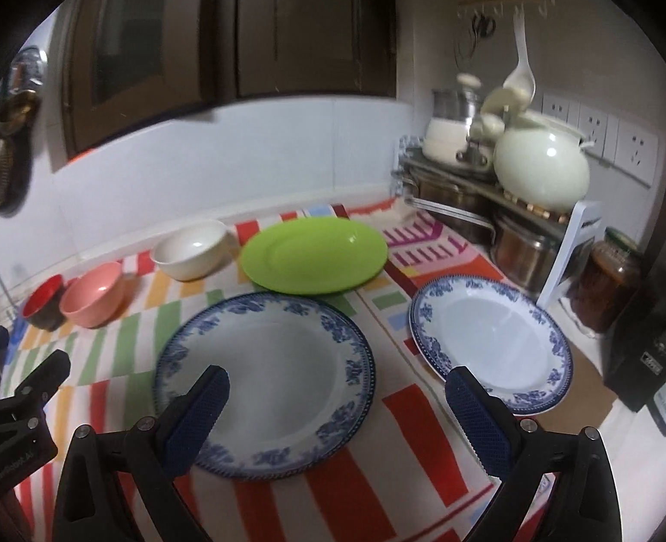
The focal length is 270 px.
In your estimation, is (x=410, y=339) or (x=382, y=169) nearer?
(x=410, y=339)

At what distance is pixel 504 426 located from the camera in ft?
0.194

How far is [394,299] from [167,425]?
0.266 metres

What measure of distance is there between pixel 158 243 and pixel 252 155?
206 millimetres

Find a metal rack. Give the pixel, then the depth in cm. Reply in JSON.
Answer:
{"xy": [455, 210], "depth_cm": 37.4}

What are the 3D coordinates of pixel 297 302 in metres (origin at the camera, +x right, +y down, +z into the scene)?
(-0.038, 0.034, 0.280)

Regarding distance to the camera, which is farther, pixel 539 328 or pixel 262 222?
pixel 262 222

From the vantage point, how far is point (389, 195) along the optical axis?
520mm

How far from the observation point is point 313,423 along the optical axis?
17.3 centimetres

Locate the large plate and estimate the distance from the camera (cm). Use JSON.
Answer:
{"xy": [269, 380], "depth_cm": 21.0}

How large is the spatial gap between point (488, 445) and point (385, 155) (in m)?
0.513

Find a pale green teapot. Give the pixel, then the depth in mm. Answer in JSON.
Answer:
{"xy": [542, 164], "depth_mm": 210}

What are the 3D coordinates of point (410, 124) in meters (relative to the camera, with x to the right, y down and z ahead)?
(0.154, -0.297, 0.462)

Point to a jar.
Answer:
(605, 285)

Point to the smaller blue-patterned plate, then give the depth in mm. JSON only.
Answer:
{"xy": [493, 341], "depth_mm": 233}

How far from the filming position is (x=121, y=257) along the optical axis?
0.366 metres

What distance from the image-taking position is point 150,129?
0.304 meters

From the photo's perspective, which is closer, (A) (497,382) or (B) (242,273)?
(A) (497,382)

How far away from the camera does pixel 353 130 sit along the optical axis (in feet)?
1.431

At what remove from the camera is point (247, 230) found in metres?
0.421

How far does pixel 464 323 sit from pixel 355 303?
123mm

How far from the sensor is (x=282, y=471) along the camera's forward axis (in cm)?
13.5
